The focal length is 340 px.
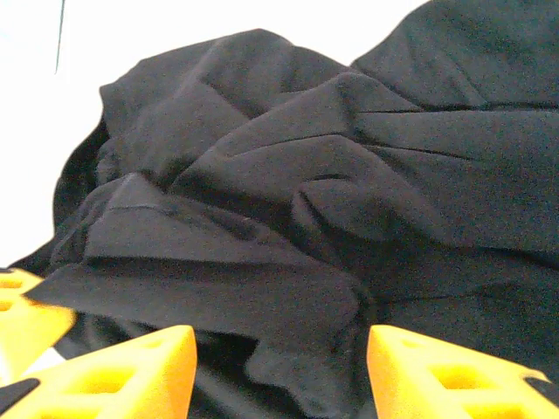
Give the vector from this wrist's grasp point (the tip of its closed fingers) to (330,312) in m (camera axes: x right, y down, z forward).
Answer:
(0.021, 0.007, 0.052)

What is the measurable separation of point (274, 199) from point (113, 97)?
0.167m

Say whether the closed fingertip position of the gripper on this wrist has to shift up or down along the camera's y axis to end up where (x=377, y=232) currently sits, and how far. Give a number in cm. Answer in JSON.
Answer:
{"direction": "up", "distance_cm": 2.4}

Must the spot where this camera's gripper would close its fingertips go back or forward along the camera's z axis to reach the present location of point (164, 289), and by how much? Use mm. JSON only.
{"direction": "forward", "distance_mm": 63}

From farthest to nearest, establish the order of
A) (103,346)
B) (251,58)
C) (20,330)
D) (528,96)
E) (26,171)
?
(26,171), (251,58), (528,96), (103,346), (20,330)

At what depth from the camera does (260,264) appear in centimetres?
16.4

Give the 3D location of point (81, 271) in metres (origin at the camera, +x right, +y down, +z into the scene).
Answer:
(-0.098, 0.029, 0.168)

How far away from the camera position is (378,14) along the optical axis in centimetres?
27.0

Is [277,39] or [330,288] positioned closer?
[330,288]

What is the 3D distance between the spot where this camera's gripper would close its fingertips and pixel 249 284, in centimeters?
6.4

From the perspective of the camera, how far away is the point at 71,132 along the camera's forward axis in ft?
1.136

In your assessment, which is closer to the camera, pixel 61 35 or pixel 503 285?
pixel 503 285

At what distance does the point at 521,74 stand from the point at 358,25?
5.03 inches

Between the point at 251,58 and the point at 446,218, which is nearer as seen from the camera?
the point at 446,218

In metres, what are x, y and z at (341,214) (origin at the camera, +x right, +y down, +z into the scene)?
(0.035, 0.001, 0.196)

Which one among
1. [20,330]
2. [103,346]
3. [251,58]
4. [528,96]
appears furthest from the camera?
[251,58]

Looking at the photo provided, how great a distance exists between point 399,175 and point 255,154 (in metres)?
0.085

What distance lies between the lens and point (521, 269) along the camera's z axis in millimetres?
162

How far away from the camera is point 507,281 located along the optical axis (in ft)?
0.545

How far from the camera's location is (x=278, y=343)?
0.455ft

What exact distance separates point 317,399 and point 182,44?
324 millimetres

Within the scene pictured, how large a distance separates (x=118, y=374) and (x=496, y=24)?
0.848ft

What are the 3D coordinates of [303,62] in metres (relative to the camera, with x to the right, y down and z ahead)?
(0.017, -0.111, 0.251)

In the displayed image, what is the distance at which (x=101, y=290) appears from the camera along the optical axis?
0.510 ft

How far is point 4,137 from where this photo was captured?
14.90 inches

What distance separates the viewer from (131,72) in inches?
10.73

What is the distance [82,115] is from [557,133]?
38.6 centimetres
